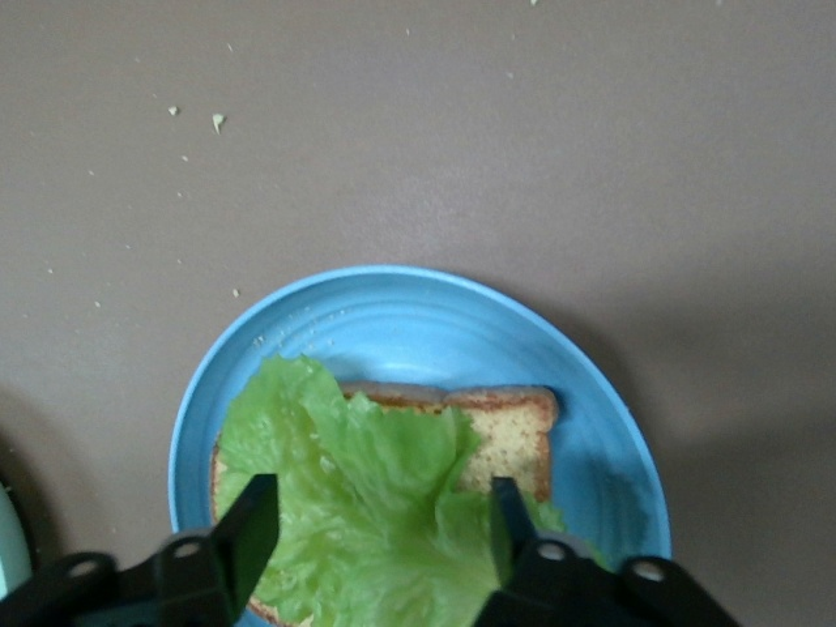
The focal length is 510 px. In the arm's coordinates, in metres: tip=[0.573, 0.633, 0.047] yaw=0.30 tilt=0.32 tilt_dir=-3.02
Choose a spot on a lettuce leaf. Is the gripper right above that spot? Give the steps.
Lettuce leaf: at (359, 516)
Where the gripper would land: (397, 489)
Gap right in the picture ≈ -0.014 m
Gap up in the picture ≈ -0.010 m
Picture right, in the arm's axes = (cos(yaw), sin(yaw)) = (cos(0.30), sin(0.30)) = (0.955, 0.296)
Picture up, in the arm's axes = (-sin(yaw), cos(yaw)) = (-0.296, 0.955)
Move = gap right × picture right + gap up × picture up = -0.014 × (0.955, 0.296) + (-0.010) × (-0.296, 0.955) = (-0.010, -0.014) m
New position = tip + move = (0.573, 0.633) + (-0.010, -0.014) = (0.563, 0.619) m
Distance to move = √((-0.010)² + (-0.014)²) = 0.017 m
Lined up (within 0.02 m)? 0.017 < 0.02, so yes
